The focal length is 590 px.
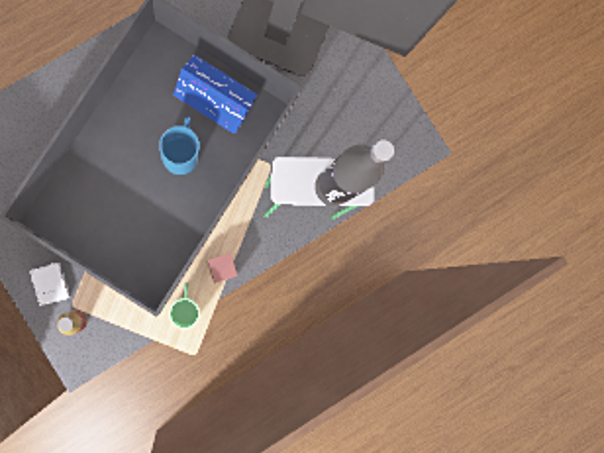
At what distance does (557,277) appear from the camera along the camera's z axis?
2414mm

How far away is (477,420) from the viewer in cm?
229.4

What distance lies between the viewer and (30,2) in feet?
7.056

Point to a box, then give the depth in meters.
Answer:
[214,95], 1.326 meters

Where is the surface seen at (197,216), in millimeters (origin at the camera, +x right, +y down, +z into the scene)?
(-249, -24, 1379)

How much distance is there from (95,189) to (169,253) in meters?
0.234

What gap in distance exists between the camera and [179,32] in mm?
1402

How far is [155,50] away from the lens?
1.405 m

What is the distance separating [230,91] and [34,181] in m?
0.482

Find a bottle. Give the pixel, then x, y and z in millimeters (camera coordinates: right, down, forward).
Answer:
(353, 173), at (80, -84, 969)

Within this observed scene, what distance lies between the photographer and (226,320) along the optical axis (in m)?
2.159

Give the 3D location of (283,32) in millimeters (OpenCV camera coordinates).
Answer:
(-47, -449, 1398)

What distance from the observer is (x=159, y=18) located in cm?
139.0

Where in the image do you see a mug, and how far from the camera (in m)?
(179, 148), 1.385 m

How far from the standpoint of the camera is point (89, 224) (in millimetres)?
1330
